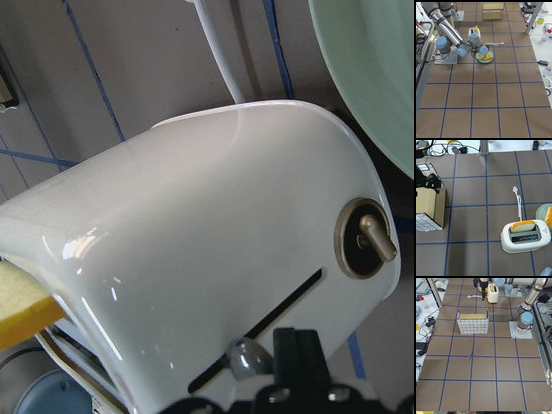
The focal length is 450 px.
the toaster @ [190, 240] target offset from the fingertips (mm): left: 39, then up: 40, then forward: 15
lateral gap from the jaws to the small lever @ [241, 355] (mm): left: 19
